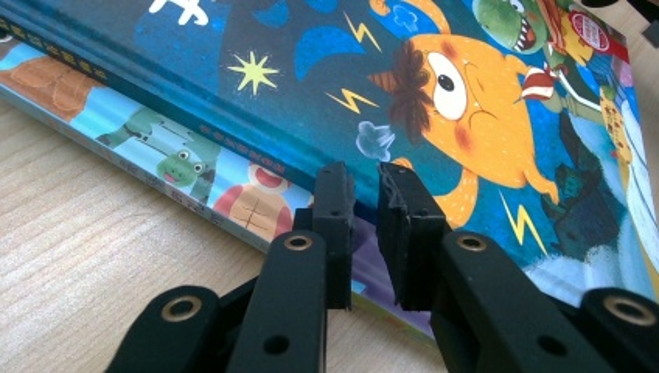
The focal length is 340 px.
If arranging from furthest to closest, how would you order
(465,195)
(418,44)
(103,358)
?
1. (418,44)
2. (465,195)
3. (103,358)

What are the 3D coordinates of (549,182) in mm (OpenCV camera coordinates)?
(99, -2, 151)

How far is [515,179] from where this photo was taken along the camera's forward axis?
0.141m

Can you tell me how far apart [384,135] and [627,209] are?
13.9 centimetres

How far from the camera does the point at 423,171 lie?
0.392 ft

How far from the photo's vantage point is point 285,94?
0.105 m

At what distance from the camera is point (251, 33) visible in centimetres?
11.1

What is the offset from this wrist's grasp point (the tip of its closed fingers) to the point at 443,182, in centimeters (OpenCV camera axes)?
(3.1, -0.3, 1.0)

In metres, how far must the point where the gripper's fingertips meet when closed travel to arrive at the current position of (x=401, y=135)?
0.029

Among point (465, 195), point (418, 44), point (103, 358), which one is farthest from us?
point (418, 44)

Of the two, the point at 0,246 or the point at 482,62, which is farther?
the point at 482,62

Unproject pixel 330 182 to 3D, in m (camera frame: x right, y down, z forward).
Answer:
(0.000, -0.001, 0.088)

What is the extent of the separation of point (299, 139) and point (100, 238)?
0.070 m

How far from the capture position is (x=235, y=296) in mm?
67

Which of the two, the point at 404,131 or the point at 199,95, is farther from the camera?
the point at 404,131

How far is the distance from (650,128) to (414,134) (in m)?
0.251

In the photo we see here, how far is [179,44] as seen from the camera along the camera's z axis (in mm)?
98

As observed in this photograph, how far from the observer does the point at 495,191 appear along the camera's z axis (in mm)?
132

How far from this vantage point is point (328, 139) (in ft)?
0.343

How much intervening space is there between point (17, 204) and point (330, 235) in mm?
99

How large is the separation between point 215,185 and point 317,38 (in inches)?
2.68

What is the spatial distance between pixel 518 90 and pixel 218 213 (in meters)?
0.159

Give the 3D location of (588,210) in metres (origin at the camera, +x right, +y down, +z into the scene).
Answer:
(0.119, 0.011, 0.153)

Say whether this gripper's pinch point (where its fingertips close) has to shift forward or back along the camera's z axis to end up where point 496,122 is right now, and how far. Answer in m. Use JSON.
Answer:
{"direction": "forward", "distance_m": 0.045}

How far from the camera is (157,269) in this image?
107 millimetres

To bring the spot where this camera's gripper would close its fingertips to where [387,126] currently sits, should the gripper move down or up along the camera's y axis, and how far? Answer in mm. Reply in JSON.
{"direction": "up", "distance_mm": 24}

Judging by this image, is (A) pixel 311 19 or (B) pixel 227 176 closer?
(B) pixel 227 176
